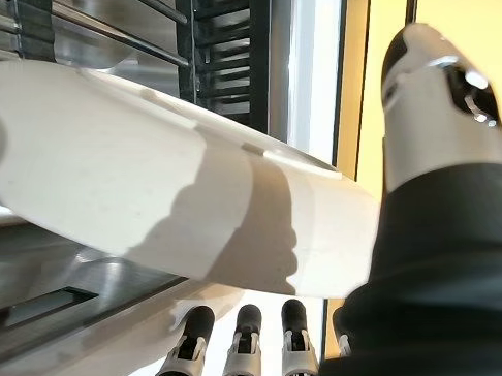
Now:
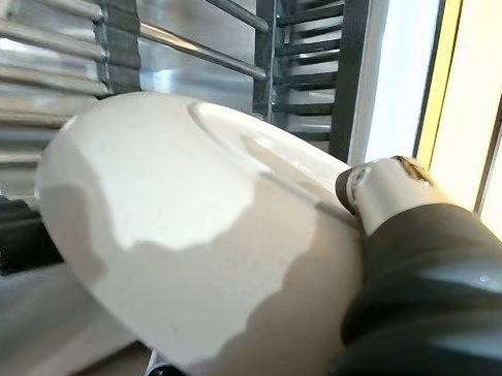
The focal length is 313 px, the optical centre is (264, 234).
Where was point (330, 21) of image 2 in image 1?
[241, 14]
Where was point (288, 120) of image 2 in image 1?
[214, 106]
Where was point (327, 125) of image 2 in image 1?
[247, 107]
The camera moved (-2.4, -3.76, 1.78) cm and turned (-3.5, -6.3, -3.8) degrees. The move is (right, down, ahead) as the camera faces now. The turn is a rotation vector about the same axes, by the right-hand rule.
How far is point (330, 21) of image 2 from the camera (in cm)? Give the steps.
In image 1: (241, 14)
Lens distortion: small
Without the rotation = (241, 14) rotated by (3.5, 6.3, 3.8) degrees = (291, -16)
Shift in x = 291 − 330 = -39 px
Pixels from centre = 291 − 264 = 27 px
Depth = (focal length × move right − pixels from centre × move ahead) / shift = (313 × (-2.4) − 27 × 1.78) / (-39) = (-751.2 − 48.06) / (-39) = -799.26 / (-39) = 20.5 cm
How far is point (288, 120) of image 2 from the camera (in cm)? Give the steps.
In image 1: (214, 106)
Lens distortion: small
Without the rotation = (214, 106) rotated by (3.5, 6.3, 3.8) degrees = (257, 83)
Shift in y = 83 − 120 = -37 px
Pixels from centre = 83 − 234 = -151 px
Depth = (focal length × move down − pixels from centre × move ahead) / shift = (313 × (-3.76) − (-151) × 1.78) / (-37) = (-1176.88 − (-268.78)) / (-37) = -908.1 / (-37) = 24.5 cm
